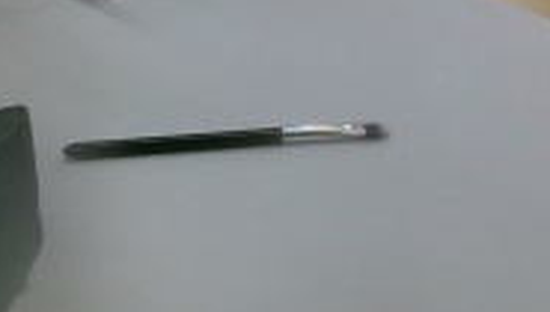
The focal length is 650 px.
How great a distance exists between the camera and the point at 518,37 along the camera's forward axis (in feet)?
1.314

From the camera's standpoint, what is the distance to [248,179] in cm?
29.3

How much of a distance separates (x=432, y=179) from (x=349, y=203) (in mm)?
42

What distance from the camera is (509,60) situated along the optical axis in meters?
0.378

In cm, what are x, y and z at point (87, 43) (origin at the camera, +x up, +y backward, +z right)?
(6.8, -38.5, -11.3)

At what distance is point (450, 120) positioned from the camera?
0.329 metres

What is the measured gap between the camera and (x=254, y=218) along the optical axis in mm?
274

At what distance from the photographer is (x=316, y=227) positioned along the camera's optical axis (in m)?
0.270

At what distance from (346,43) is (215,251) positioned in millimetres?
181

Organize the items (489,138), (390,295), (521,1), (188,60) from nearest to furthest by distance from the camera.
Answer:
1. (390,295)
2. (489,138)
3. (188,60)
4. (521,1)

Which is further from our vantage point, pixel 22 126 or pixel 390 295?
pixel 390 295

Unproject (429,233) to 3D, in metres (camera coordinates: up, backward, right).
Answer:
(-0.031, -0.268, 0.063)

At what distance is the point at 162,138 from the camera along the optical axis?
0.307 meters

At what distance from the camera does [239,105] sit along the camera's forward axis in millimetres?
338

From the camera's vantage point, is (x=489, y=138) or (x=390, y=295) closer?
(x=390, y=295)

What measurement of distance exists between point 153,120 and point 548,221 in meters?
0.189

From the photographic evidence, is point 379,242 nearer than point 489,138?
Yes

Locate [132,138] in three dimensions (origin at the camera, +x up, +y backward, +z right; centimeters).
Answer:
(0.9, -30.6, -6.7)

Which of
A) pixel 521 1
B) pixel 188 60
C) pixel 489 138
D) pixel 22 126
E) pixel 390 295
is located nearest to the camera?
pixel 22 126

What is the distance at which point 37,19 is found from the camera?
409mm

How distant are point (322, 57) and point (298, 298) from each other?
6.89 inches

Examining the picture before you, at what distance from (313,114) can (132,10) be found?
0.162 metres

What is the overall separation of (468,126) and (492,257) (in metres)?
0.088
